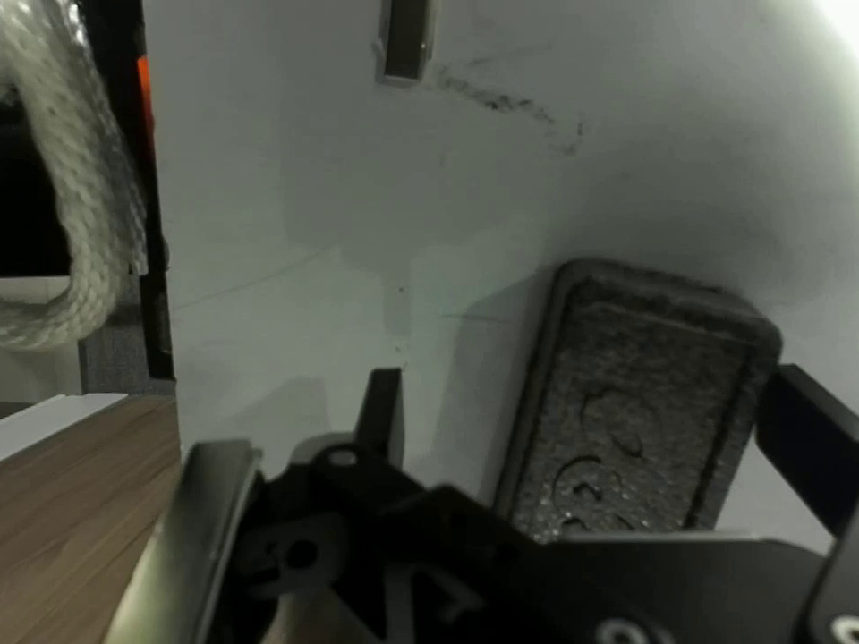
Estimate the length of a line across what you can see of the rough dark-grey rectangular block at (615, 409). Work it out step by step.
Physical span ≈ 5.7 cm
Endpoints: (525, 383), (744, 447)
Apparent span = √((744 − 525)² + (447 − 383)²) = 228 px
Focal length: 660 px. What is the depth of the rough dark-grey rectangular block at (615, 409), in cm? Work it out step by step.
Depth = focal length × physical span ÷ apparent span = 660 × 5.7 ÷ 228 = 16.5 cm
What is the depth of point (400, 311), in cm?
18.9
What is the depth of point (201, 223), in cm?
19.3
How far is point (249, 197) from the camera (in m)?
0.189
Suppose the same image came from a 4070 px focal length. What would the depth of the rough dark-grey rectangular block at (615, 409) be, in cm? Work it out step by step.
Depth = focal length × physical span ÷ apparent span = 4070 × 5.7 ÷ 228 = 101.8 cm
